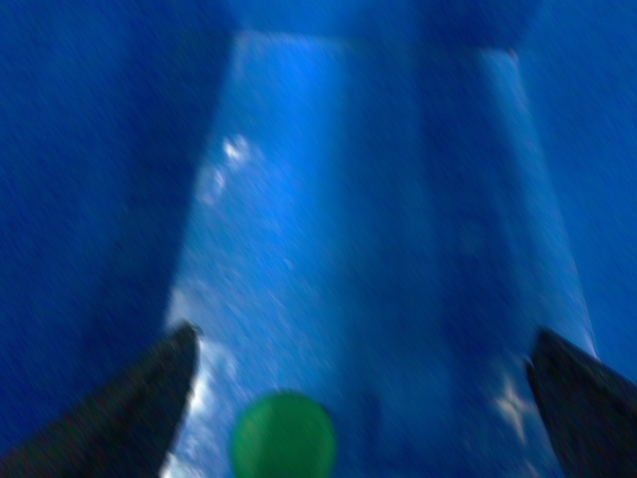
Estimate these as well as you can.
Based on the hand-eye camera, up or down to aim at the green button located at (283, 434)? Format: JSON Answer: {"value": "down"}
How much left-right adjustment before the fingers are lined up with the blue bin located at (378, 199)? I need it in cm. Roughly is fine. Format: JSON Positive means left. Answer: {"left_cm": -3}
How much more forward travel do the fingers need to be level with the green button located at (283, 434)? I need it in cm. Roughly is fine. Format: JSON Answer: {"value_cm": 1}
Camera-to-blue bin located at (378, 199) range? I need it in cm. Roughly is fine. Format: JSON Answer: {"value_cm": 30}
